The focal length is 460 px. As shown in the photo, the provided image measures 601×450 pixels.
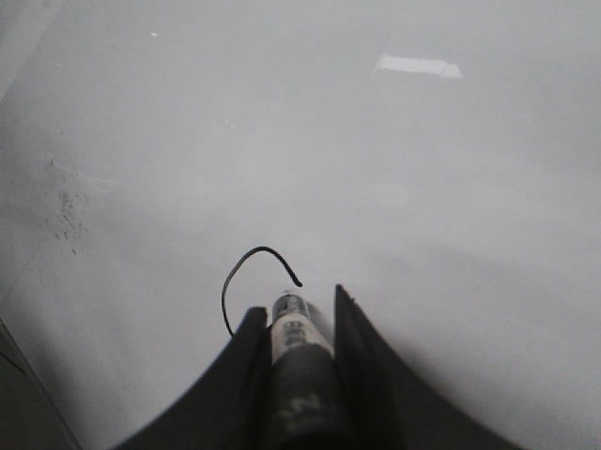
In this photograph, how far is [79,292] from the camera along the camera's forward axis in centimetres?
40.1

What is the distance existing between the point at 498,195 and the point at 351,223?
0.198 ft

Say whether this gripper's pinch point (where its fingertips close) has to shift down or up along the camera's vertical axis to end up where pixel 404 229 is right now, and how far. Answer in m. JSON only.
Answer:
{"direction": "up", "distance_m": 0.026}

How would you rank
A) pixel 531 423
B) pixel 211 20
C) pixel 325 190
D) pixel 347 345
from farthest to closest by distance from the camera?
pixel 211 20, pixel 325 190, pixel 531 423, pixel 347 345

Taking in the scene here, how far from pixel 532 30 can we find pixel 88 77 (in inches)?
11.55

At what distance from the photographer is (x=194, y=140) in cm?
25.7

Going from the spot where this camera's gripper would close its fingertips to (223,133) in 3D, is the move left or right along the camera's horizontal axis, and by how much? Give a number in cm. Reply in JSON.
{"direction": "left", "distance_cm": 4.1}

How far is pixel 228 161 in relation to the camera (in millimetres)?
240

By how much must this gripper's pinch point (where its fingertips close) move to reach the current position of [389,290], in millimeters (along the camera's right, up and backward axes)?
(33, 2, -66)

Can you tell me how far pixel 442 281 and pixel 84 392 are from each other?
0.390m

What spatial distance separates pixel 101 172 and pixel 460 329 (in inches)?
10.81

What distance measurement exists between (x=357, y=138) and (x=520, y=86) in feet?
0.202

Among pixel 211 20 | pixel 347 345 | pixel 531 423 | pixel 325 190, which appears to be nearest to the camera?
pixel 347 345

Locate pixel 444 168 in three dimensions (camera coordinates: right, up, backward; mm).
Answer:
(50, 16, -158)

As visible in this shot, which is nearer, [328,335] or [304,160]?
[328,335]

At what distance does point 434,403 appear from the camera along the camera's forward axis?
0.230 feet

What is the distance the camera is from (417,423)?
0.066m

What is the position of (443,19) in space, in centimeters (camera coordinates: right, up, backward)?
(4.7, 6.3, -15.1)

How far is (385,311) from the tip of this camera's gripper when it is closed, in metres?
0.077

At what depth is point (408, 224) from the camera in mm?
171

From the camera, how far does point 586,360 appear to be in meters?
0.133

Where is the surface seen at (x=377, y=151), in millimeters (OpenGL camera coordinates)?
(30, 24, -176)

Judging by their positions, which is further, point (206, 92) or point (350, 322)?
point (206, 92)

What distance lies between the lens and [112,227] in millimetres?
341

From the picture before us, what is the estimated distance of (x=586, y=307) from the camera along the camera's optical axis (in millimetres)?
132

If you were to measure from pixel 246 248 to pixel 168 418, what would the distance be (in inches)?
6.88

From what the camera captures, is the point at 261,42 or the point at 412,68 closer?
the point at 412,68
